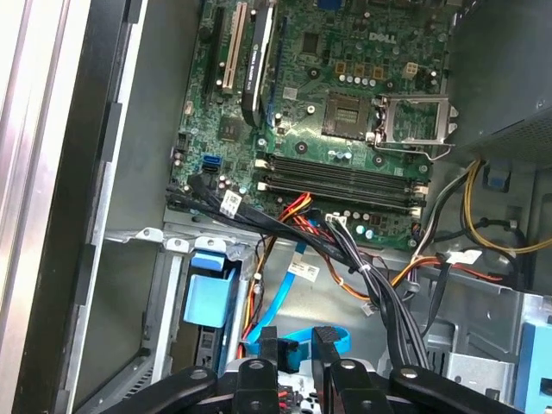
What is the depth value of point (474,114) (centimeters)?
Approx. 27.3 cm.
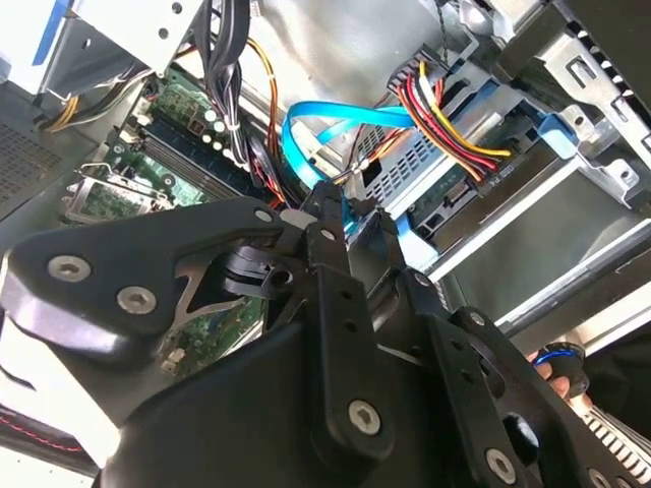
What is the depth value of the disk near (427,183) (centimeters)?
Approx. 18.6 cm.
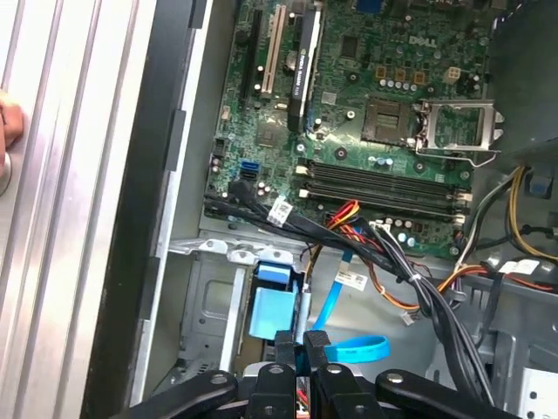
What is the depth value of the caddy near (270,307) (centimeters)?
Approx. 18.3 cm.
